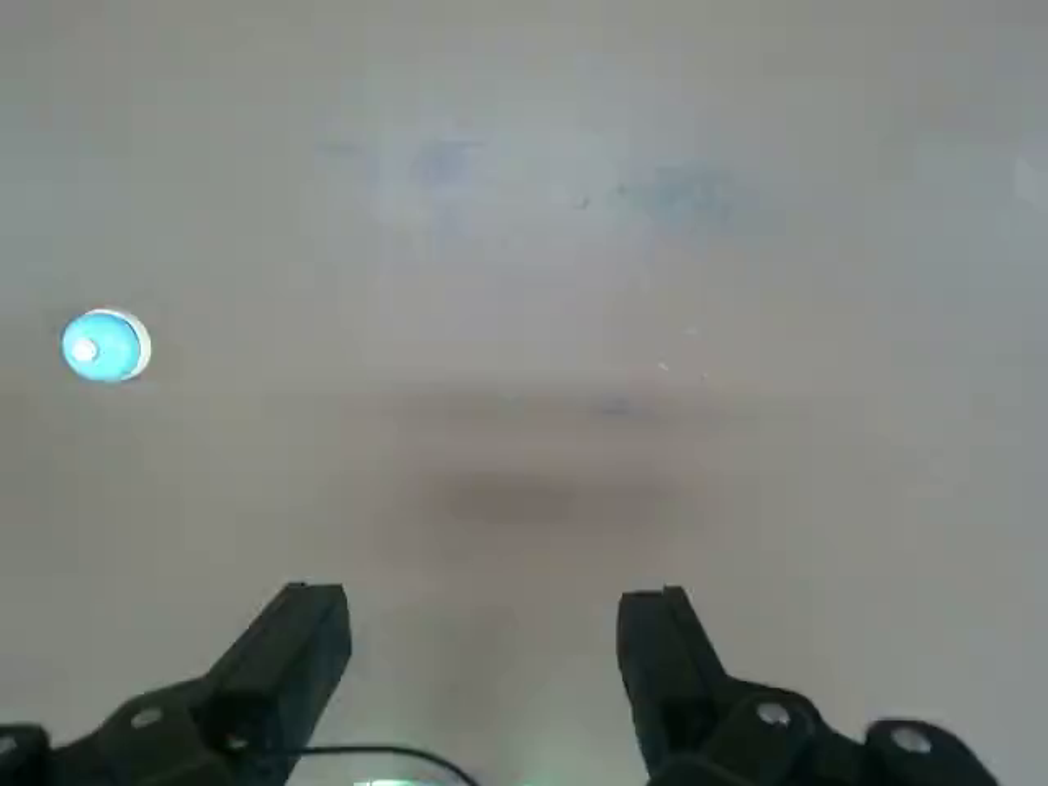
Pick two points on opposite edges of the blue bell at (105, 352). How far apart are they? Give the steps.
True span ≈ 6.1 cm
Edges: (105, 310), (105, 380)
Span in pixels = 380 − 310 = 70 px
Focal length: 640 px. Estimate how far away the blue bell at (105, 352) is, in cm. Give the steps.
Depth = focal length × true span ÷ span in pixels = 640 × 6.1 ÷ 70 = 55.8 cm
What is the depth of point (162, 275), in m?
0.55
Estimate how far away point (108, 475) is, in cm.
58.4
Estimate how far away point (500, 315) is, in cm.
55.8
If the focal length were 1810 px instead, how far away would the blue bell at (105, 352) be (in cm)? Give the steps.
Depth = focal length × true span ÷ span in pixels = 1810 × 6.1 ÷ 70 = 157.7 cm
